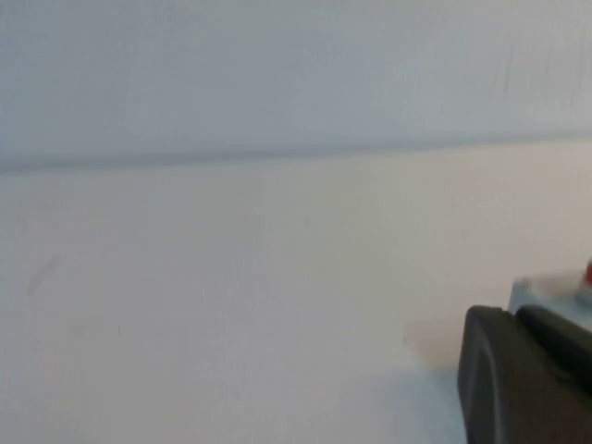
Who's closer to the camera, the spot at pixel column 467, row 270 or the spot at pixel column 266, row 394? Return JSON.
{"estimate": "spot at pixel column 266, row 394"}
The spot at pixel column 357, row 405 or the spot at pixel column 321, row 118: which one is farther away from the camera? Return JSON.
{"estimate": "spot at pixel column 321, row 118"}
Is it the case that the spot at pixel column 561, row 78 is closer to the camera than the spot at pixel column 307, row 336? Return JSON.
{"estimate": false}
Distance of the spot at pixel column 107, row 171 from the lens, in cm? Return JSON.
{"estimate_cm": 67.1}
